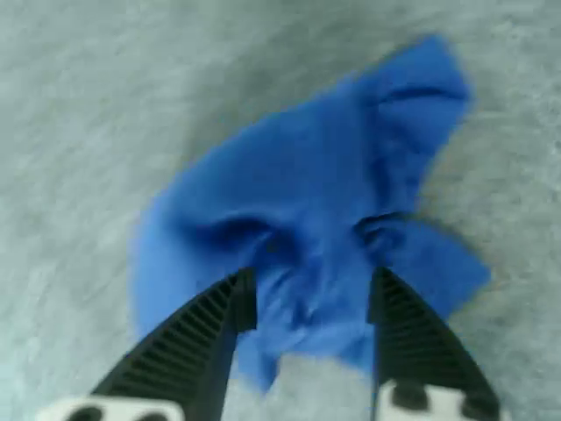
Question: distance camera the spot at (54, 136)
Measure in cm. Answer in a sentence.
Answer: I'd say 24.1cm.

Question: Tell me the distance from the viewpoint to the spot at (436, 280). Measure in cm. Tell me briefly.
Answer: 21.9cm.

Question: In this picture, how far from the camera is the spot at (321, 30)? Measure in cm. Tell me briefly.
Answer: Around 21.4cm.

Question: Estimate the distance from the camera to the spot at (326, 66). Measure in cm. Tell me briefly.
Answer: Somewhere near 21.6cm.

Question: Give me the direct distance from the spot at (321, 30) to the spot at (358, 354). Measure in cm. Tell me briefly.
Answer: Close to 18.2cm.

